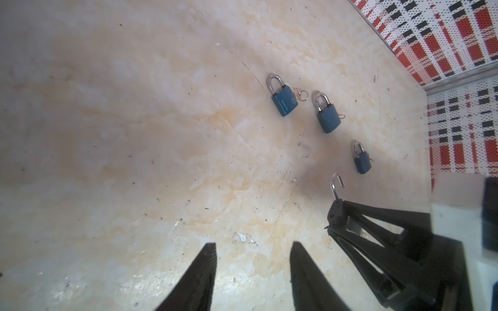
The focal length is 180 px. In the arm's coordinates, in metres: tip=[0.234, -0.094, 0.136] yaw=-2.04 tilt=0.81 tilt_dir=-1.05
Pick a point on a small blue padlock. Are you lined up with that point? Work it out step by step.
Small blue padlock: at (362, 159)
Spot straight below the gripper: (195, 220)
Error right in the picture ~ 0.337 m
Error up in the picture ~ 0.089 m
Picture right, in the arm's axes = (cos(yaw), sin(yaw)) = (cos(-2.04), sin(-2.04)) = (-0.452, -0.892)
Picture up, in the arm's axes = (-sin(yaw), cos(yaw)) = (0.892, -0.452)
Move = error right * picture right + error up * picture up = 0.337 * (-0.452, -0.892) + 0.089 * (0.892, -0.452) = (-0.073, -0.341) m
Goal = tip + move = (0.234, -0.094) + (-0.073, -0.341) = (0.161, -0.435) m
Length of the move = sqrt((-0.073)**2 + (-0.341)**2) = 0.349 m
Lined up (within 0.02 m)? 0.349 >= 0.02, so no
